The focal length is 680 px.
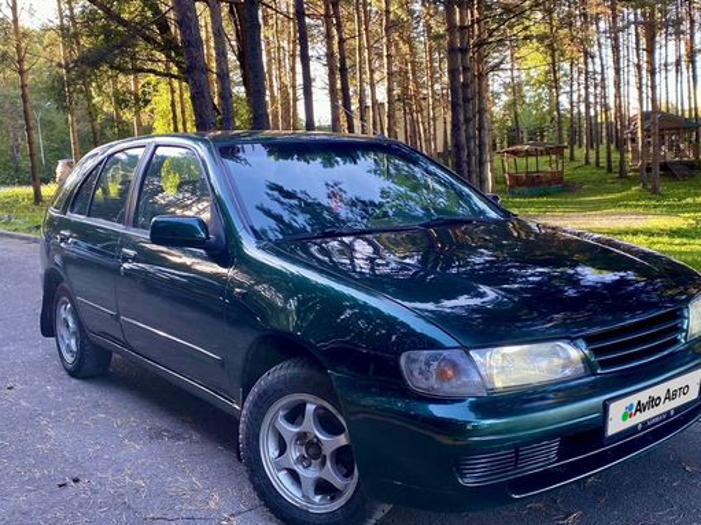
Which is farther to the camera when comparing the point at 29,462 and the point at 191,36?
the point at 191,36

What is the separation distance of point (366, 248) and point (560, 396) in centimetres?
115

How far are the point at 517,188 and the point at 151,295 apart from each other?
92.0ft

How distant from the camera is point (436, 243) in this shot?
3280 millimetres

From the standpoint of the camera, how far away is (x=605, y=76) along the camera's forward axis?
37.5 m

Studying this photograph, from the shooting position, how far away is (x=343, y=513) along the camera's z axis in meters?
2.78

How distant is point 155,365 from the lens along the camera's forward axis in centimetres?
402

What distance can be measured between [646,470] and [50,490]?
293 cm

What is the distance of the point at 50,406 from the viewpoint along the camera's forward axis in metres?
4.68

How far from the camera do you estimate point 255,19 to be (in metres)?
12.7

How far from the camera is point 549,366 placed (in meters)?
2.39

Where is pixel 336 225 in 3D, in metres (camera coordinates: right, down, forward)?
(-0.07, -0.19, 3.44)

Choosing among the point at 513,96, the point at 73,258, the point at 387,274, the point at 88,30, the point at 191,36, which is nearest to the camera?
the point at 387,274

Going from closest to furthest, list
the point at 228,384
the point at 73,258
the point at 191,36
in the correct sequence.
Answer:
the point at 228,384
the point at 73,258
the point at 191,36

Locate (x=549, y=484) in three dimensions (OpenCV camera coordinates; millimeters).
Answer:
(721, 805, 2427)

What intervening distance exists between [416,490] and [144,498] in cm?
155

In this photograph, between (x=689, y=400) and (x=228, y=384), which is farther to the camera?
(x=228, y=384)

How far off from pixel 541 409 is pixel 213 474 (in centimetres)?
189

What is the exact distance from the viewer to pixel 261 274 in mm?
3062

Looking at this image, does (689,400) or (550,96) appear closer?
(689,400)

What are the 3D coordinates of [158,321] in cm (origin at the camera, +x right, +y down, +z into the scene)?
(-105, 32, 384)

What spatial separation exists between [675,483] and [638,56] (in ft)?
87.0

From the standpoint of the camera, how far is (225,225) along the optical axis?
3.33 metres
